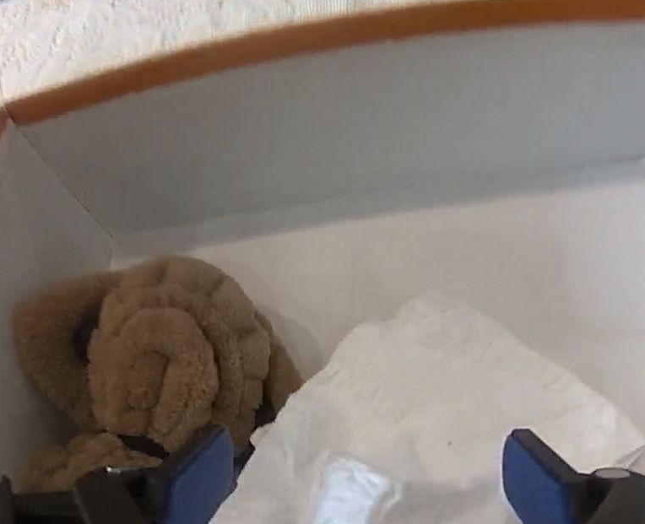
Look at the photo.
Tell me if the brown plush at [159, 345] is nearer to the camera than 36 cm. Yes
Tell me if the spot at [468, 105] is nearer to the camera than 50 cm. Yes
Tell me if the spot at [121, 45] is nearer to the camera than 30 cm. No
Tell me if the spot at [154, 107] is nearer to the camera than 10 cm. No
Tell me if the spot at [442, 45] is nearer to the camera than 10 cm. No
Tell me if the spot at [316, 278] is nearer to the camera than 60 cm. Yes
